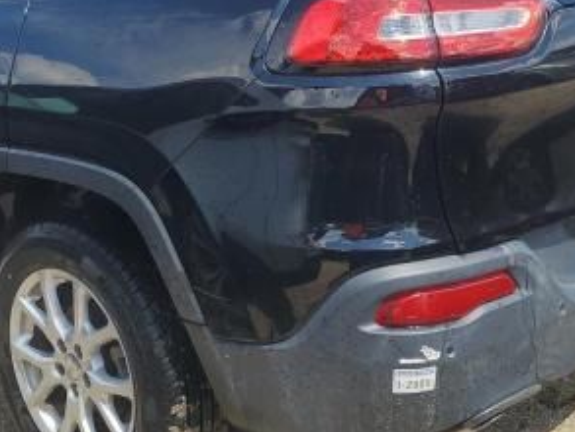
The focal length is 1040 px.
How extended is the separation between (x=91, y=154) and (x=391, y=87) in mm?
770

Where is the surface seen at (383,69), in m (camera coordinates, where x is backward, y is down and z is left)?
(-2.05, -0.29, -0.19)

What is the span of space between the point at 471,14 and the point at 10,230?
57.2 inches

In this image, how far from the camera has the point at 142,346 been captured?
95.9 inches

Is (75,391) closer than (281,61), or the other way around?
(281,61)

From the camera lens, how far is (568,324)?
2380 mm

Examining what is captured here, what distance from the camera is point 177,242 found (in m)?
2.28

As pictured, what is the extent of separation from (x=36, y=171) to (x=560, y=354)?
4.29ft

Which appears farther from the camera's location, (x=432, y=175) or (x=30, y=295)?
(x=30, y=295)

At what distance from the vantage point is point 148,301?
2439 mm

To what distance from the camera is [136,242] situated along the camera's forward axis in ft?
8.27

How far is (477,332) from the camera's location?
7.18ft

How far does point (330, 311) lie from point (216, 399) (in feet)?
1.57

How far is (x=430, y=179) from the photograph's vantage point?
212 cm

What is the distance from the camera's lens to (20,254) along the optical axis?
8.87 ft

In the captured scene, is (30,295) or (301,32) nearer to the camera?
(301,32)

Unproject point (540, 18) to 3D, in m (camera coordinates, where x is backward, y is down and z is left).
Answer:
(-2.22, -0.42, -0.53)

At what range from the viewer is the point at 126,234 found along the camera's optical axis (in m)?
2.54

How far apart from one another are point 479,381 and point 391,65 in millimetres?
688

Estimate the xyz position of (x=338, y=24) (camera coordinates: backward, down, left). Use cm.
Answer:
(-206, -38, -10)

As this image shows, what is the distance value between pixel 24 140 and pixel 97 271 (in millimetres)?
399
